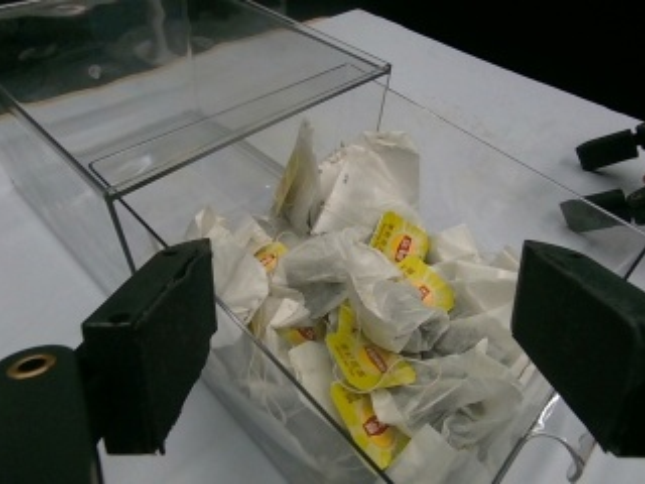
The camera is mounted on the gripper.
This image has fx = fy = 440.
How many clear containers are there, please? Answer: One clear container.
Which of pixel (31, 97) and the tea bags @ (369, 301) is at the front, depth-wise? Answer: The tea bags @ (369, 301) are closer to the camera.
Work out how far pixel (41, 154) is from the camera's viewpoint. Round it. Answer: Depth: 0.18 meters.
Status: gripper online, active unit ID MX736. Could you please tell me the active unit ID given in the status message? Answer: The active unit ID is MX736.
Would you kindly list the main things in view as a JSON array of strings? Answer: ["clear plastic box", "tea bags", "yellow tags", "black gripper fingers", "table"]
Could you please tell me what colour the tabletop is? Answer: The tabletop is a pale greyish white.
